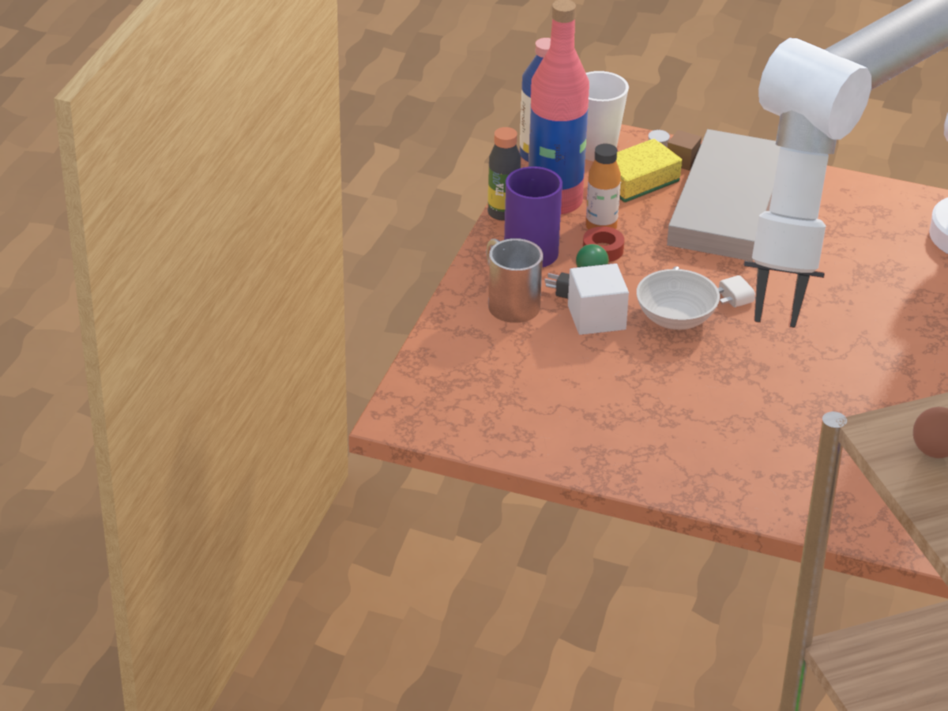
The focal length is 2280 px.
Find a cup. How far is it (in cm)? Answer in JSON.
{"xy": [604, 110], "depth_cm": 311.7}
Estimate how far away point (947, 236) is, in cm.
300.6
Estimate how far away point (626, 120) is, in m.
4.761
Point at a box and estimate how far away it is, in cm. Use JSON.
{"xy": [725, 195], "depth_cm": 306.3}
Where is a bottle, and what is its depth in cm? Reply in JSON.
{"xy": [501, 170], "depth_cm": 301.6}
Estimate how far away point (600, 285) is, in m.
2.857
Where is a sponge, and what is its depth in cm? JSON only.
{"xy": [647, 169], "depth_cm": 310.1}
